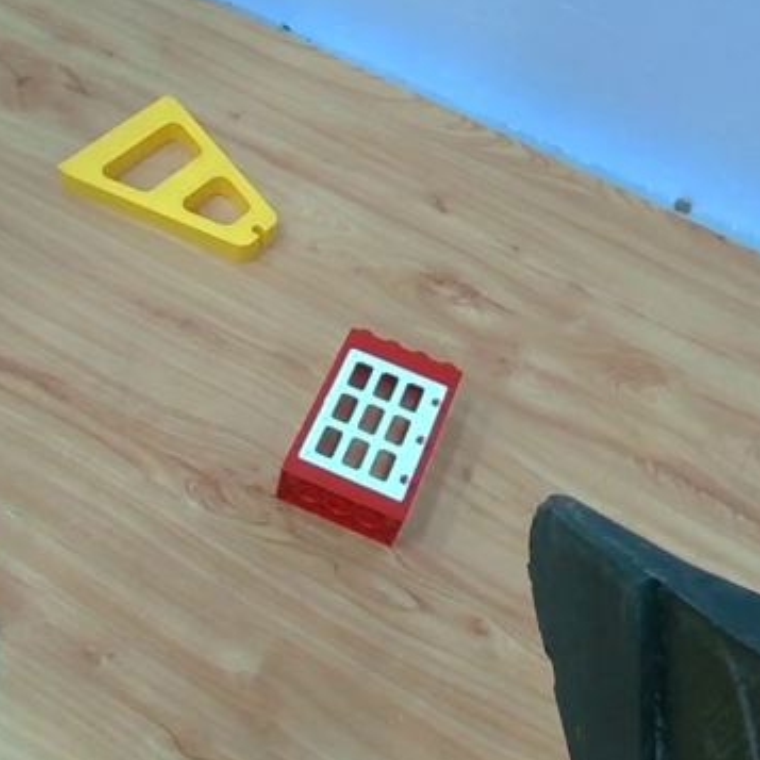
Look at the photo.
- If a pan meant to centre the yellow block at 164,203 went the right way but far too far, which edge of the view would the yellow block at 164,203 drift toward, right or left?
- right
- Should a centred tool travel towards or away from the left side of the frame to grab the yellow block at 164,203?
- towards
